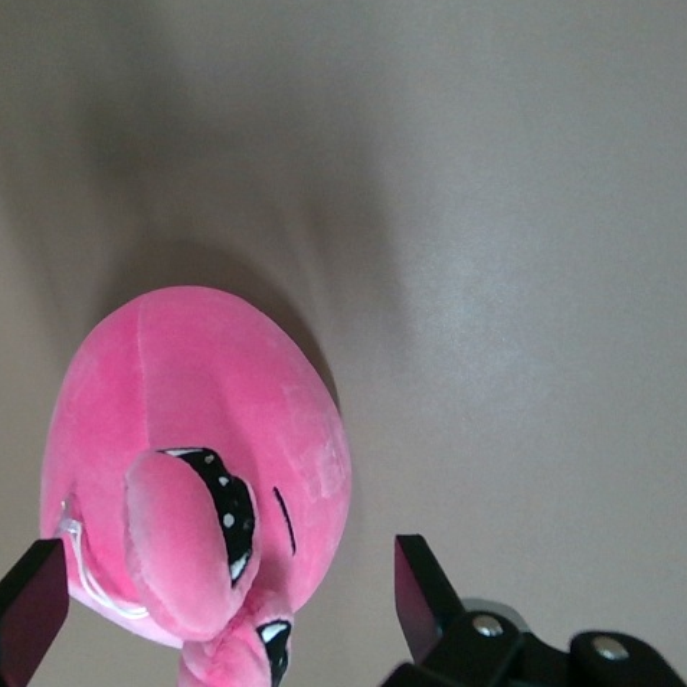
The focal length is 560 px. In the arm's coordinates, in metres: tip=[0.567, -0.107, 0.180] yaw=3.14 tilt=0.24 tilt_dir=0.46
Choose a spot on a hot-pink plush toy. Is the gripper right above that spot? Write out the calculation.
Hot-pink plush toy: at (196, 484)
Going straight down, the gripper lands at: (251, 505)
Gap right in the picture ≈ -0.015 m
Gap up in the picture ≈ 0.012 m
Picture right, in the arm's axes = (cos(yaw), sin(yaw)) = (cos(3.14), sin(3.14)) = (-1.000, 0.002)
Picture up, in the arm's axes = (-sin(yaw), cos(yaw)) = (-0.002, -1.000)
Move = gap right × picture right + gap up × picture up = -0.015 × (-1.000, 0.002) + 0.012 × (-0.002, -1.000) = (0.015, -0.012) m
Target = tip + move = (0.567, -0.107) + (0.015, -0.012) = (0.582, -0.119) m
Length of the move = √(0.015² + (-0.012)²) = 0.019 m
Lined up (within 0.02 m)? 0.019 < 0.02, so yes
